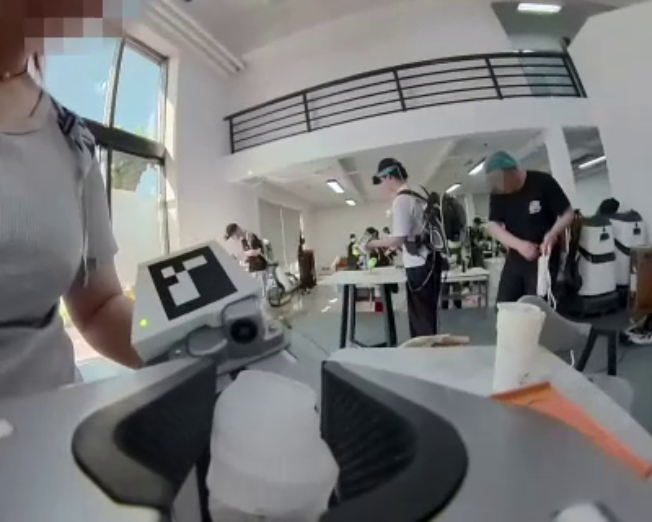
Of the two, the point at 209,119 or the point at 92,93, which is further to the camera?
the point at 209,119

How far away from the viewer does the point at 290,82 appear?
3.586 m

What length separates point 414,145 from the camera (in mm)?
3432

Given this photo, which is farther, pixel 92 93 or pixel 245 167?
pixel 245 167

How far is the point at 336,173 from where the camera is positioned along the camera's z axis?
4.914 m

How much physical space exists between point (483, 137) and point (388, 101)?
1506 mm

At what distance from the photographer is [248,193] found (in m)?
4.651

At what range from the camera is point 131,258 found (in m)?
2.430

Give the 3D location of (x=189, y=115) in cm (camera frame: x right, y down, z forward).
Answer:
(-202.7, -226.9, 301.4)

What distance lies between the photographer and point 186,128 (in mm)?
2958

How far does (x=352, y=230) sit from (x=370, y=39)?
5070 millimetres

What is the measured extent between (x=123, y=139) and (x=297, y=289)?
5.274 meters

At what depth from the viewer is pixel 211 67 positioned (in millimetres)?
3433

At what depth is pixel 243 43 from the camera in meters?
3.607

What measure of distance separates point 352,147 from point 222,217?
237.6 cm

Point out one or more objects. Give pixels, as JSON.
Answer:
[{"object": "container", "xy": [268, 483]}, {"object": "orange box", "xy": [576, 420]}, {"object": "white paper cup", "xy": [517, 346]}]

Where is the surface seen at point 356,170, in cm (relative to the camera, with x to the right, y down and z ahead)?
(63.9, -178.4, 476.6)

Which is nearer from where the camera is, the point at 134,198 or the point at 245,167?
the point at 134,198
